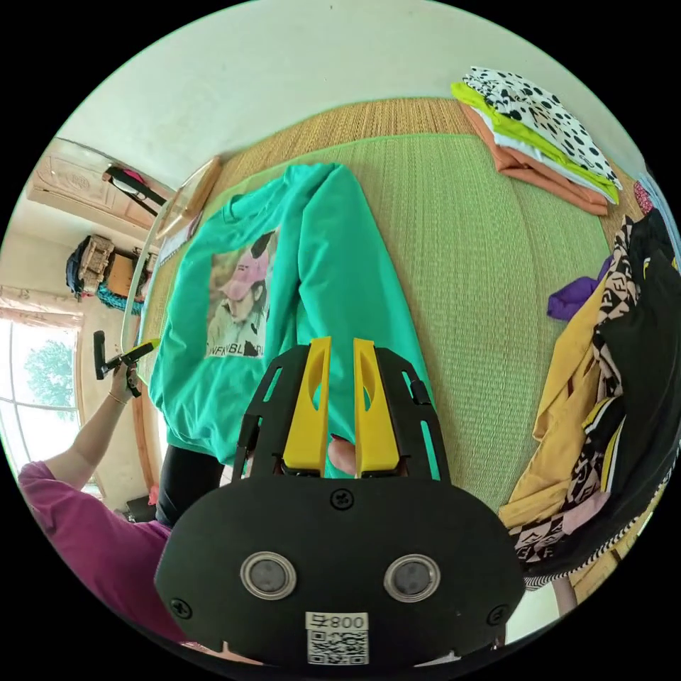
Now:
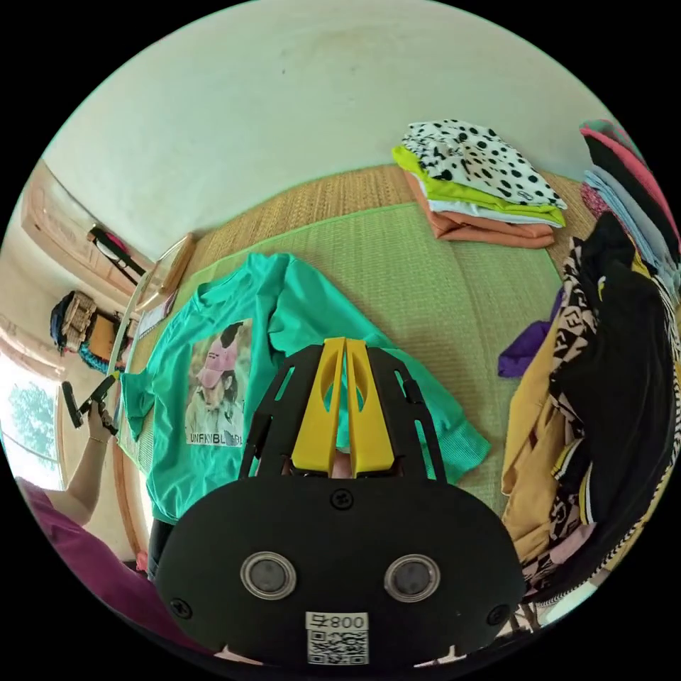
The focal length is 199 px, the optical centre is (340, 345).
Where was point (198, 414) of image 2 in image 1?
[223, 328]
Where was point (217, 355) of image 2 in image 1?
[247, 267]
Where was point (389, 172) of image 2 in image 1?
[445, 105]
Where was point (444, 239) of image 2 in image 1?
[505, 174]
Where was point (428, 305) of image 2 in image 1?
[485, 230]
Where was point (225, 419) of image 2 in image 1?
[251, 330]
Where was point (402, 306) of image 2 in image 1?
[459, 225]
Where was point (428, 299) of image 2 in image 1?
[485, 224]
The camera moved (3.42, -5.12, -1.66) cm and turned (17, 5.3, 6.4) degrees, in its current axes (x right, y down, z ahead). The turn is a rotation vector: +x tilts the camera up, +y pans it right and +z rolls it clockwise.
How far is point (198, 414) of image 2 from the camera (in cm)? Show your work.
Match in image 1: (223, 328)
Lens distortion: too large to triangulate
Depth by eye ≈ 35.8 cm
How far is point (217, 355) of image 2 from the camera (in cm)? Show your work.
Match in image 1: (247, 267)
Lens distortion: too large to triangulate
Depth by eye ≈ 39.3 cm
